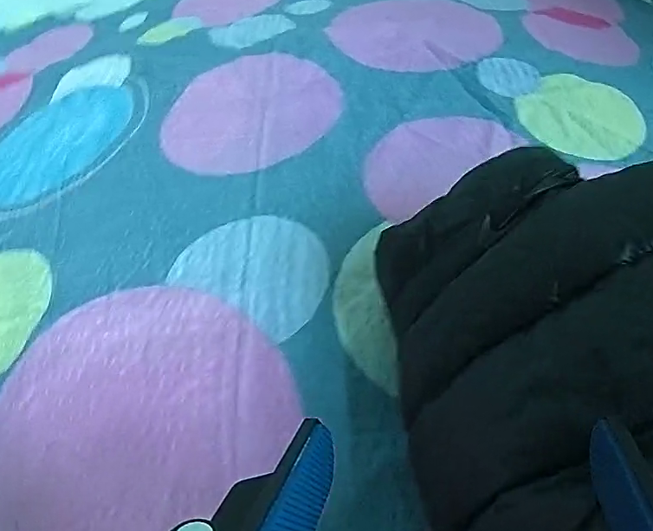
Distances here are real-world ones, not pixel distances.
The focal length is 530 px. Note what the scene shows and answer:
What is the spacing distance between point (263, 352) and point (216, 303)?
39mm

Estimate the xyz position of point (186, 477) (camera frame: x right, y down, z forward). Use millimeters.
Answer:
(-60, 82, 199)

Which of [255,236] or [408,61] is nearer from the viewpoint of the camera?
[255,236]

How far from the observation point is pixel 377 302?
0.820 ft

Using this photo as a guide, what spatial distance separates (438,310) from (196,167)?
0.212 metres

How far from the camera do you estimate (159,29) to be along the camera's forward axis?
50.0 centimetres

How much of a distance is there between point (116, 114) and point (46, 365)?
8.79 inches

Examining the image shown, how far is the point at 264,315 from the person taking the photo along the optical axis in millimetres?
251

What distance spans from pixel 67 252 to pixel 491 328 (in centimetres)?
25.2

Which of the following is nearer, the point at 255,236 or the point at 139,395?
the point at 139,395

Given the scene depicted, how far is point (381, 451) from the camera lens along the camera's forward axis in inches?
7.84

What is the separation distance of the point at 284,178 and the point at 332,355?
0.128 meters

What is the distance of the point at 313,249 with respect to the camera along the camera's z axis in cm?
27.7

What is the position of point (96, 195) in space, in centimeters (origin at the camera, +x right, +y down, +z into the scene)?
(-15.4, -4.6, 32.8)

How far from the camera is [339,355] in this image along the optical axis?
232 millimetres

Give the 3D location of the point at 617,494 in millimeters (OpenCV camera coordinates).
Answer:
(53, 43, 82)

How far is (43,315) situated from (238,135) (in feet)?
0.562

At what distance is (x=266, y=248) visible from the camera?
11.05 inches

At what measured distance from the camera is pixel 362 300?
0.252m

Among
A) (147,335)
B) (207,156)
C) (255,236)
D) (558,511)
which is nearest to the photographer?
(558,511)

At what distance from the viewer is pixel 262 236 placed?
0.287 metres

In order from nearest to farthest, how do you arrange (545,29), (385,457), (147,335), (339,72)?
(385,457) → (147,335) → (339,72) → (545,29)

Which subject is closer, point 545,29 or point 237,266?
point 237,266
